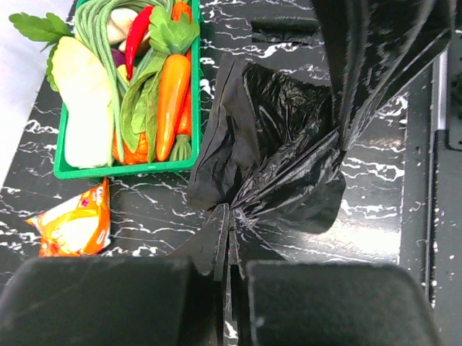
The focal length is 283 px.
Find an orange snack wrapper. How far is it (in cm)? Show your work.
Pixel: (74, 227)
Edges: (40, 247), (110, 211)
Apparent size = √((110 − 40)² + (247 − 211)²) = 79 px
Real size ≈ 12.5 cm
Depth = focal length × real size / apparent size = 283 × 12.5 / 79 = 44.8 cm
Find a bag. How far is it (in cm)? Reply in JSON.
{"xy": [283, 162], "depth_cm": 15.2}
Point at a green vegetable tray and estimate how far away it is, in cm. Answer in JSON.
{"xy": [67, 172], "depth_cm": 44.8}
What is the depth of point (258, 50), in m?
0.515
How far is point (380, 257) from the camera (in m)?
0.394
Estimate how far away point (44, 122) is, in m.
0.562
